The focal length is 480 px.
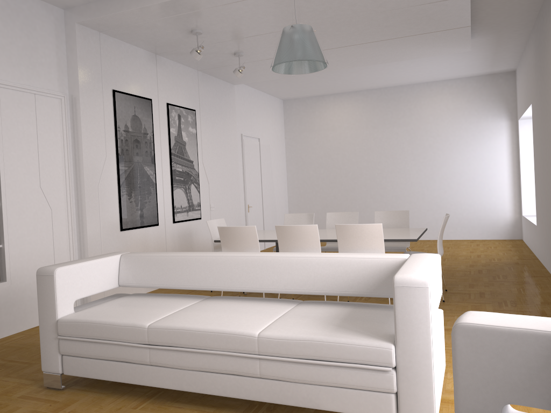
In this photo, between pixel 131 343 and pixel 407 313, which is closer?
pixel 407 313

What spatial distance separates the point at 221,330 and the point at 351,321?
2.46 feet

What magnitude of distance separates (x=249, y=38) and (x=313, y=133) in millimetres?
5441

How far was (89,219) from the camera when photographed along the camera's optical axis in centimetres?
551

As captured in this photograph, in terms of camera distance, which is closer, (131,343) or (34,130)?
(131,343)

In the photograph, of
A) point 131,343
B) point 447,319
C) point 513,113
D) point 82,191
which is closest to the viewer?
point 131,343

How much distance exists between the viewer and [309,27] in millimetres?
3637

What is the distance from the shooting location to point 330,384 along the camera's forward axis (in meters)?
2.51

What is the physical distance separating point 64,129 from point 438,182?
7890 millimetres

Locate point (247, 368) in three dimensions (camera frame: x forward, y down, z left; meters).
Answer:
(2.69, 0.97, 0.16)

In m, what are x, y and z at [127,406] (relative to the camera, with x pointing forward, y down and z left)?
(2.99, 1.32, 0.93)

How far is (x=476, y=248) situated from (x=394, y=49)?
13.8ft

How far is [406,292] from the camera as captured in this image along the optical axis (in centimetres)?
235

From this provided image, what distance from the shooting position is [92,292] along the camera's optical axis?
3543 millimetres

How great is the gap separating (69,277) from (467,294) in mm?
4211

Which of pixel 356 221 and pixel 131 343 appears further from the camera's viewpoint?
pixel 356 221

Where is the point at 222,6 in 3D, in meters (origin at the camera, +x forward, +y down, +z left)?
(5.19, -2.07, 0.58)

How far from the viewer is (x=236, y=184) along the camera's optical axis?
8.99 metres

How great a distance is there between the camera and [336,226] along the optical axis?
4.83 meters

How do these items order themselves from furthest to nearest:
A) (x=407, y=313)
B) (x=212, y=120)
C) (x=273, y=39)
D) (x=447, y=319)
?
(x=212, y=120) > (x=273, y=39) > (x=447, y=319) > (x=407, y=313)

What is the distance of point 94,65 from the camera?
5.70m

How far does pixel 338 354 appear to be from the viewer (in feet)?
8.13

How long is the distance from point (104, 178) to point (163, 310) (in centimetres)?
300
